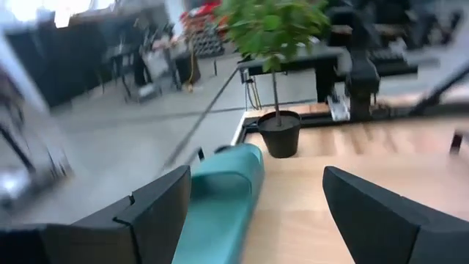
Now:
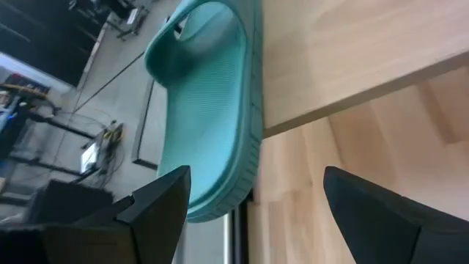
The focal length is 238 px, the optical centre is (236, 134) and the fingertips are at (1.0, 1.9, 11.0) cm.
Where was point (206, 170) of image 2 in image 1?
out of view
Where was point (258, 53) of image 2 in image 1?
[251, 214]
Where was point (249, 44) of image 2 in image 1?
[250, 207]
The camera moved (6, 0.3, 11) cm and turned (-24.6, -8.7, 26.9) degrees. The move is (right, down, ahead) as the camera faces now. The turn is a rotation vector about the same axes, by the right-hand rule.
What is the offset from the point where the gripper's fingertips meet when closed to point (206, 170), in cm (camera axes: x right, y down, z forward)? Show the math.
Match in image 1: out of view, so can't triangulate
Depth ≈ 14.5 cm
Right of the camera = (x - centre x) * depth / focal length = (206 - 236) * 14.5 / 238 = -1.8 cm
Down from the camera = (y - centre y) * depth / focal length = (170 - 134) * 14.5 / 238 = 2.2 cm
From the fingertips = (right, down, depth) - fingertips = (-1.8, 2.2, 14.5) - (1.0, 1.9, 11.0) = (-2.8, 0.3, 3.5) cm
Is that point where the fingertips would close? no
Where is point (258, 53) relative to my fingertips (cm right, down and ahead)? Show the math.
Match in image 1: (251, 214)
Lens distortion: small
Without the rotation = (251, 214) rotated by (24.6, 8.7, -26.9) degrees = (297, 89)
Parallax in x = 297 - 258 = 39 px
Pixels from centre = 297 - 236 = 61 px
Depth = (focal length * move right - pixels from centre * move ahead) / parallax = (238 * 6 - 61 * 11) / 39 = (1428 - 671) / 39 = 757 / 39 = 19.4 cm
Right of the camera = (x - centre x) * depth / focal length = (258 - 236) * 19.4 / 238 = 1.8 cm
Down from the camera = (y - centre y) * depth / focal length = (53 - 134) * 19.4 / 238 = -6.6 cm
From the fingertips = (right, down, depth) - fingertips = (1.8, -6.6, 19.4) - (1.0, 1.9, 11.0) = (0.8, -8.5, 8.4) cm
Is that point where the fingertips would close? no
